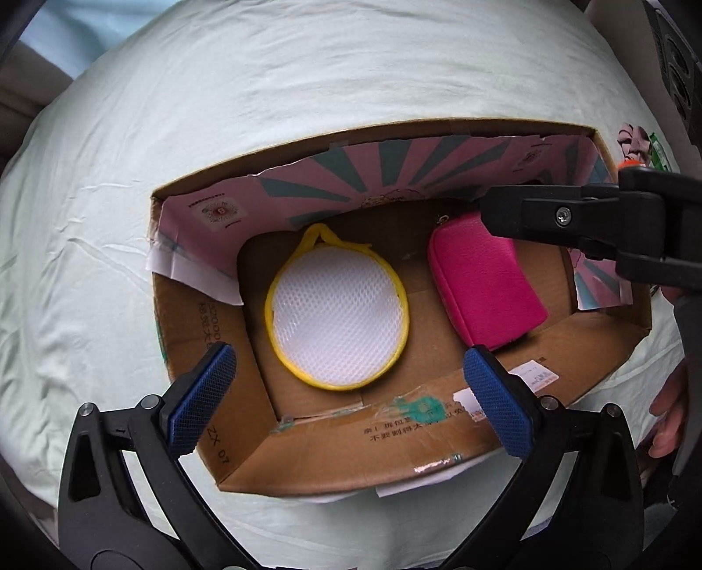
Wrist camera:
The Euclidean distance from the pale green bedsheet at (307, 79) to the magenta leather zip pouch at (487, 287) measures 0.262 meters.
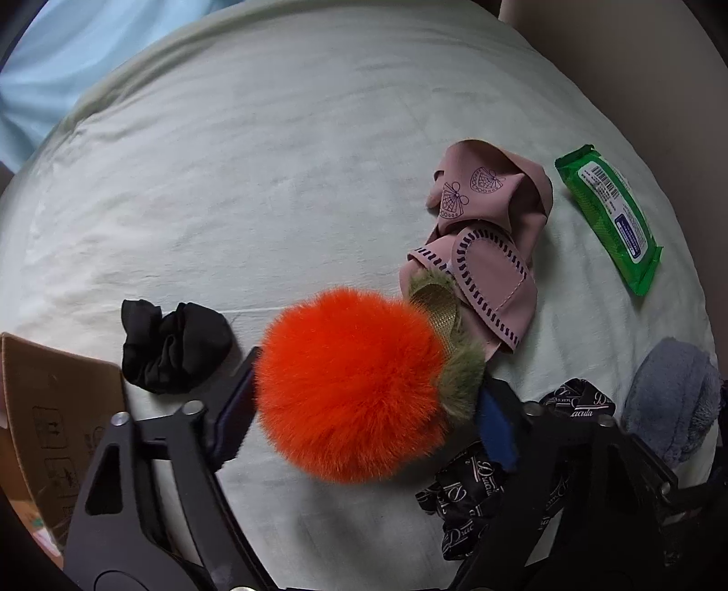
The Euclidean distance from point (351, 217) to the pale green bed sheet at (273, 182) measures 0.060 meters.
